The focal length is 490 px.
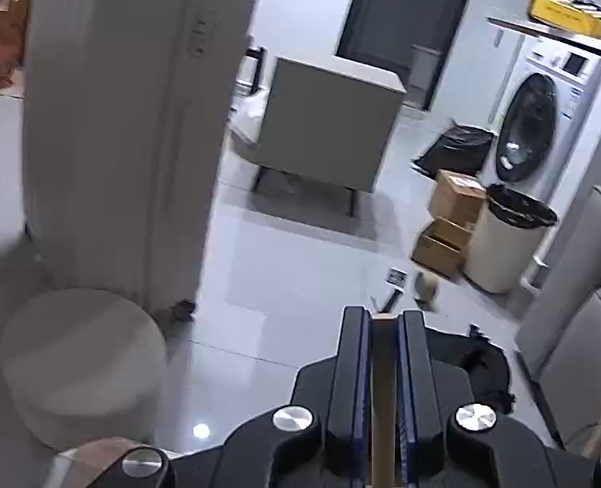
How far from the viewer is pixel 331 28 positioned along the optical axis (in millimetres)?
2420

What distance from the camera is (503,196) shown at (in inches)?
56.43

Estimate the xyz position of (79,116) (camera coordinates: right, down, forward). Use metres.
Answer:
(-0.337, -0.181, 0.659)

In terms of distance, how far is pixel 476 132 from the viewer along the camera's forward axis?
212.1 cm

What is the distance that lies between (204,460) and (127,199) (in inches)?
29.88

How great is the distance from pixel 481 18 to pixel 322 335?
2629 millimetres

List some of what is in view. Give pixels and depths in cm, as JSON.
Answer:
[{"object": "round stool", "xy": [82, 365], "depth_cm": 66.1}, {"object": "white suitcase", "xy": [129, 126], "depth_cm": 70.9}]

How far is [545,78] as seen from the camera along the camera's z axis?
5.336ft

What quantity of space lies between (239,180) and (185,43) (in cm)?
106.3

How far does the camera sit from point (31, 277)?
40.10 inches

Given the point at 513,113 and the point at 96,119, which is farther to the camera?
the point at 513,113

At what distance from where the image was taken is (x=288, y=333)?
1125mm

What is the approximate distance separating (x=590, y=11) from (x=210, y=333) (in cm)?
184.2

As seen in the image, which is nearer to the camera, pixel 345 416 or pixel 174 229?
pixel 345 416

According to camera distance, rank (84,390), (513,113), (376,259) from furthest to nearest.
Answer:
(513,113) → (376,259) → (84,390)

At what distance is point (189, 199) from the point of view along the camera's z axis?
0.862m

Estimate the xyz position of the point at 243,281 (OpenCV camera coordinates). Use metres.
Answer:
(-0.149, 0.098, 1.256)

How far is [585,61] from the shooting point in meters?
1.376
